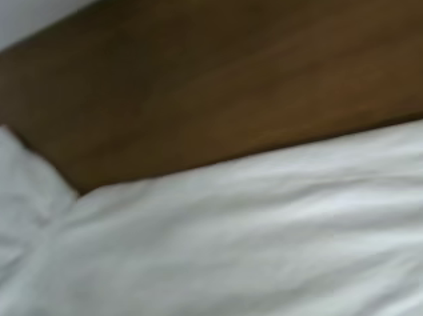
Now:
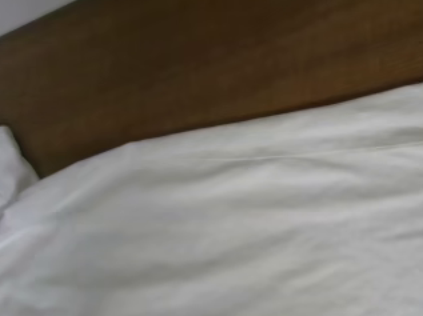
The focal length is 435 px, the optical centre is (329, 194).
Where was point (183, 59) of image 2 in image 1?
[149, 83]
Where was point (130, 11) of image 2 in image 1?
[96, 38]
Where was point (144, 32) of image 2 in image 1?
[111, 58]
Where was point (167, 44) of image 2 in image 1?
[133, 69]
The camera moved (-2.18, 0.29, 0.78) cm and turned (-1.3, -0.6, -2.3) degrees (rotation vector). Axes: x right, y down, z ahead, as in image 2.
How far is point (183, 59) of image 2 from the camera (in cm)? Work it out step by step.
In image 1: (149, 83)
Lens distortion: small
Without the rotation = (149, 83) rotated by (1.3, 0.6, 2.3) degrees = (158, 66)
Disparity in x = 158 − 183 = -25 px
Pixels from centre = 158 − 329 = -171 px
Depth = (focal length × move right − pixels from centre × move ahead) / disparity = (435 × (-2.18) − (-171) × 0.78) / (-25) = (-948.3 − (-133.38)) / (-25) = -814.92 / (-25) = 32.6 cm
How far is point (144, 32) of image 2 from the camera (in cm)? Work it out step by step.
In image 1: (111, 58)
Lens distortion: small
Without the rotation = (111, 58) rotated by (1.3, 0.6, 2.3) degrees = (121, 39)
Disparity in x = 121 − 144 = -23 px
Pixels from centre = 121 − 329 = -208 px
Depth = (focal length × move right − pixels from centre × move ahead) / disparity = (435 × (-2.18) − (-208) × 0.78) / (-23) = (-948.3 − (-162.24)) / (-23) = -786.06 / (-23) = 34.2 cm
